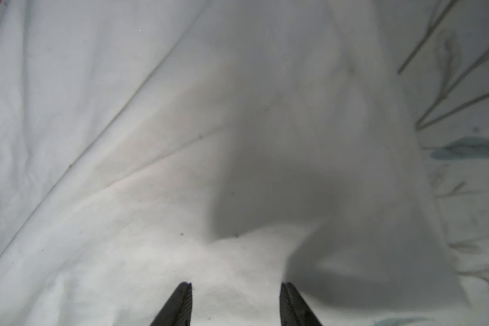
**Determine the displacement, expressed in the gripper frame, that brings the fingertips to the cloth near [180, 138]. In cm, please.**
left 2.7, then up 5.7, then forward 4.0

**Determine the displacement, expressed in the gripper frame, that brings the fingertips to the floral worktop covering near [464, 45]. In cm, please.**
right 7.1, then up 9.3, then forward 1.1

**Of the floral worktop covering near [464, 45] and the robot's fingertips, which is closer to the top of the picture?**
the floral worktop covering near [464, 45]

